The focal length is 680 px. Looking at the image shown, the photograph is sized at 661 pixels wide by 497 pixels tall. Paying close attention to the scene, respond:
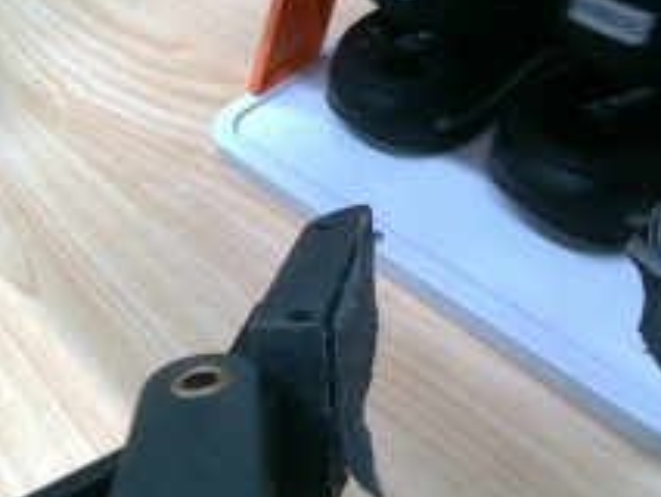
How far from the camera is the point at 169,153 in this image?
0.31m

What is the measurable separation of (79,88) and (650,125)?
0.28 metres

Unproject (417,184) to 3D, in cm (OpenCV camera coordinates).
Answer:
(3.4, -2.4, 25.7)

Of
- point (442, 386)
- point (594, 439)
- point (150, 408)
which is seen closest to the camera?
point (150, 408)

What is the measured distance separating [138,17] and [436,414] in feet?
1.01

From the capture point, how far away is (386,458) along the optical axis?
7.77 inches

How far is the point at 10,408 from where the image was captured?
0.24m

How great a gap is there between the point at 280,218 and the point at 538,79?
0.11 meters

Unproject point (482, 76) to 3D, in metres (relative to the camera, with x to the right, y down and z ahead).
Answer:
(0.059, -0.067, 0.253)

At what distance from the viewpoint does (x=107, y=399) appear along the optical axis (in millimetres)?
233

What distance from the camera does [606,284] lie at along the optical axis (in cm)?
20.6

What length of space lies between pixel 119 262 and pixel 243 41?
0.499ft

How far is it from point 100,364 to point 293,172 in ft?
0.32

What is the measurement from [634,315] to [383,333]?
0.08 m

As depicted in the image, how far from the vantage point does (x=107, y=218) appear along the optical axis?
11.50 inches

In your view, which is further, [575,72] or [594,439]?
[575,72]

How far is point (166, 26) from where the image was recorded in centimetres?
39.2

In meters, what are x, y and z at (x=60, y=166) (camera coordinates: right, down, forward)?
(-0.116, -0.037, 0.321)

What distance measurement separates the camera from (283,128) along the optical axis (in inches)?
11.64

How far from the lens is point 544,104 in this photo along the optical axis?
0.22 m

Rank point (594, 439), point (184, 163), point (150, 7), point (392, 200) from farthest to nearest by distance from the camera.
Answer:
point (150, 7) → point (184, 163) → point (392, 200) → point (594, 439)

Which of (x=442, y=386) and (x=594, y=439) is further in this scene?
(x=442, y=386)

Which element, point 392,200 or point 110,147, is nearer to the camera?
point 392,200
